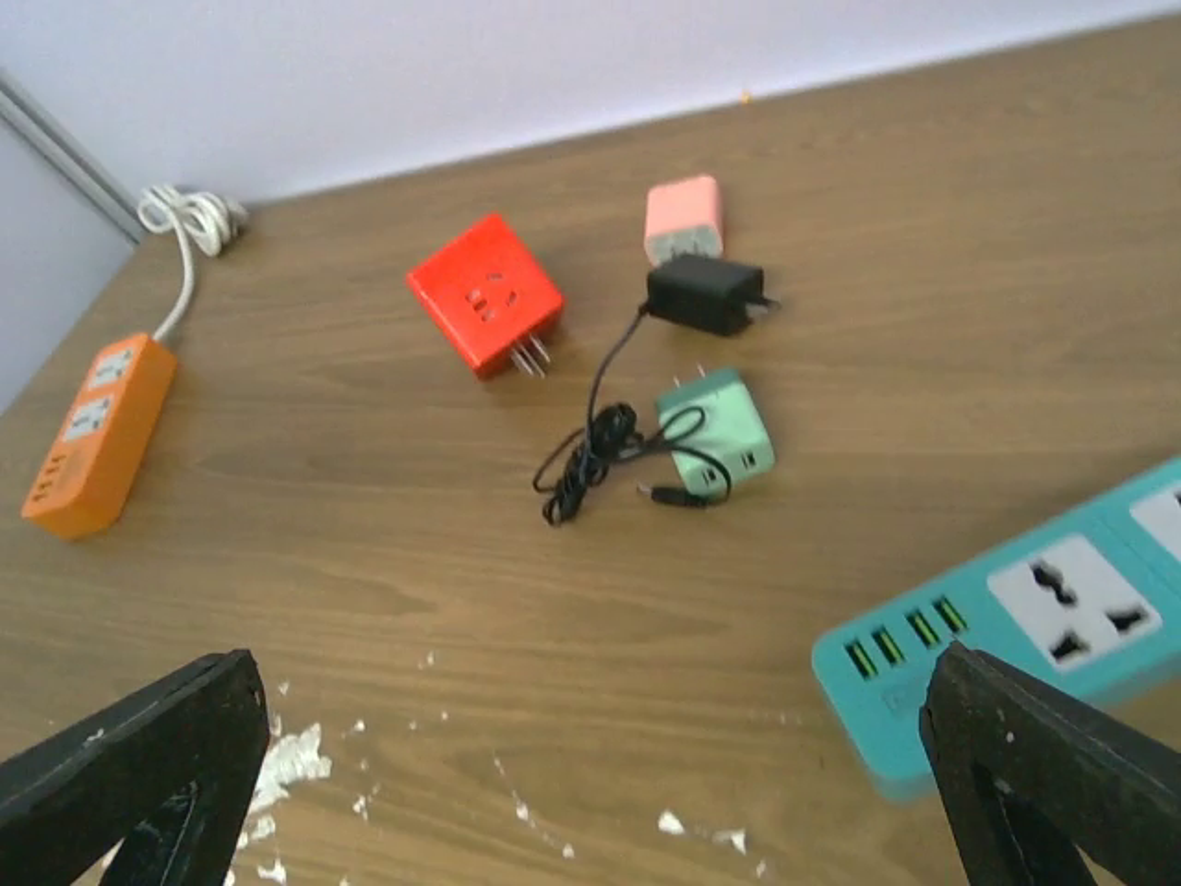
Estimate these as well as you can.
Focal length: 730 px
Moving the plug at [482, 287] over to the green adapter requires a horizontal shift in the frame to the right.
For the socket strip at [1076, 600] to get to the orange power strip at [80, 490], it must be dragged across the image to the left.
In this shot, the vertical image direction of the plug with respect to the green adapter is up.
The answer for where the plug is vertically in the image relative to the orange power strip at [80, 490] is up.
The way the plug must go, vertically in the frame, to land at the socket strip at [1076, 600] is down.
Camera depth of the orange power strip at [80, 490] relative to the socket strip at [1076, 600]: farther.
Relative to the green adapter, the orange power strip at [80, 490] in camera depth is farther.
